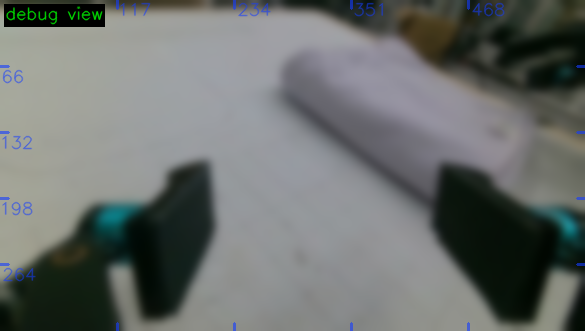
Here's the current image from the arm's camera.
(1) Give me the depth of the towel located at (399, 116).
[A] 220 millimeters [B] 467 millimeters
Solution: [A]
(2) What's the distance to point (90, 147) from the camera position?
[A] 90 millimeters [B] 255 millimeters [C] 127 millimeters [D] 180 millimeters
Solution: [D]
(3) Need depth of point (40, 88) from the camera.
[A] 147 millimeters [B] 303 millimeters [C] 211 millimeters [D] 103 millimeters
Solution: [C]
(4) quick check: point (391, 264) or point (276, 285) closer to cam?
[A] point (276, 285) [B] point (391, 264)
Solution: [A]
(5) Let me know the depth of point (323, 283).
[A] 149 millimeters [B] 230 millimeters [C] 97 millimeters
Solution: [A]
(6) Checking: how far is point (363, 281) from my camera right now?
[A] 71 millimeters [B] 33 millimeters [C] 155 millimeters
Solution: [C]
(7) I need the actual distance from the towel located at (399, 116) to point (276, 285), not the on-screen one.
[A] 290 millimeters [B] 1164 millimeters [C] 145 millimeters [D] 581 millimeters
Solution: [C]
